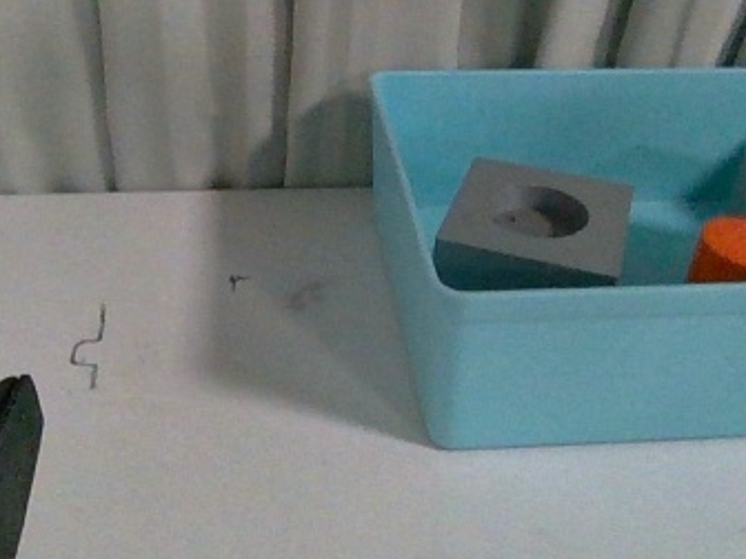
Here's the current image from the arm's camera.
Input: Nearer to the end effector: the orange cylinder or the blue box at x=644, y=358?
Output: the blue box
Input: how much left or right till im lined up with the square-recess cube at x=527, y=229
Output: right by 11.0 centimeters
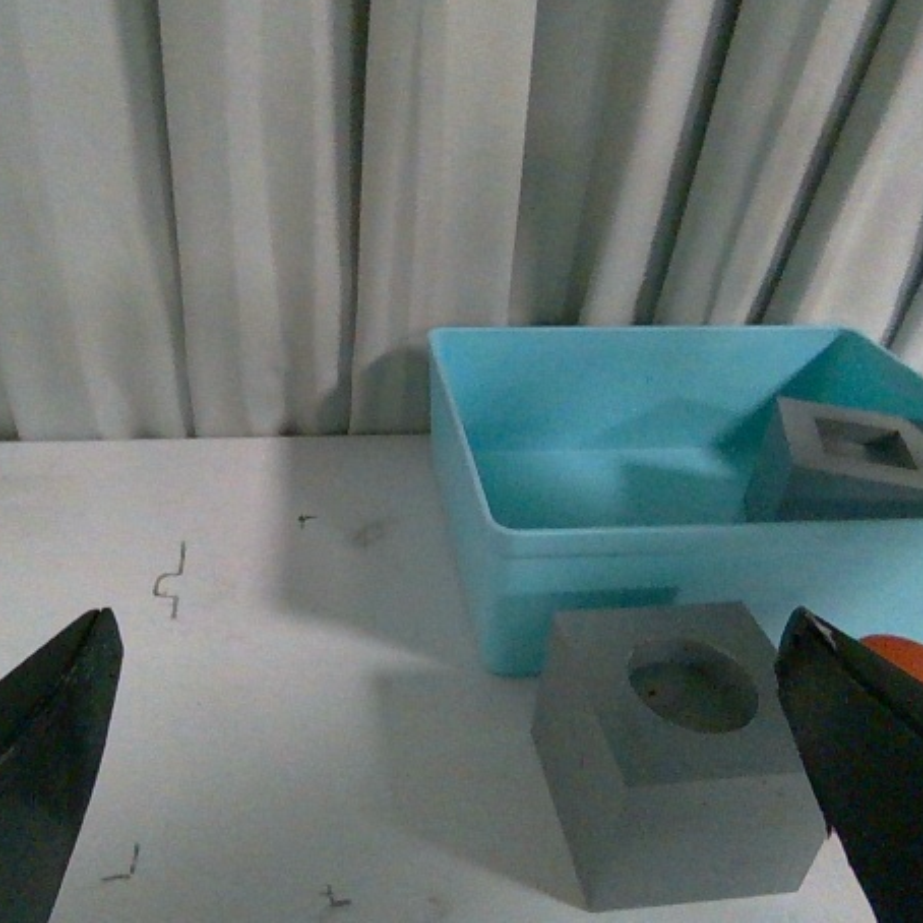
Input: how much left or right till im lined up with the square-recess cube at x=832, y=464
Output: right by 26.4 centimeters
